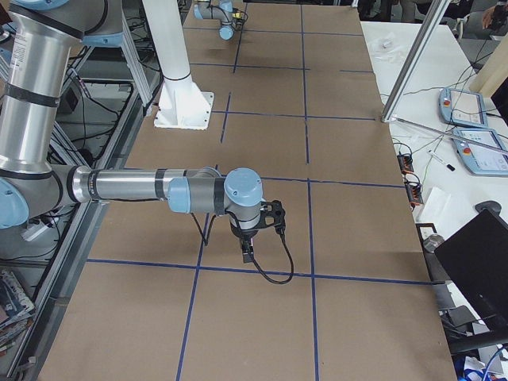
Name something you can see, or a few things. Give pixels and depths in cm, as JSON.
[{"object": "black monitor", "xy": [476, 255], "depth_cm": 82.3}, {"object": "silver metal cylinder", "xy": [430, 244], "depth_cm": 108.0}, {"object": "clear plastic bags", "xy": [386, 50], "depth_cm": 195.3}, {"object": "aluminium frame post", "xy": [435, 13], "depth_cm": 101.5}]
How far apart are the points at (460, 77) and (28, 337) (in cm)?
289.5
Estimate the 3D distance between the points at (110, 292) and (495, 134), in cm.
190.3
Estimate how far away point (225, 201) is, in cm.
59.3
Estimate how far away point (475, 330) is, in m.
0.98
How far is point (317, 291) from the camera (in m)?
0.98
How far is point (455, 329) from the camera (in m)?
0.99
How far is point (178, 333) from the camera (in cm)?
90.6
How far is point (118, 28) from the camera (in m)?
0.68
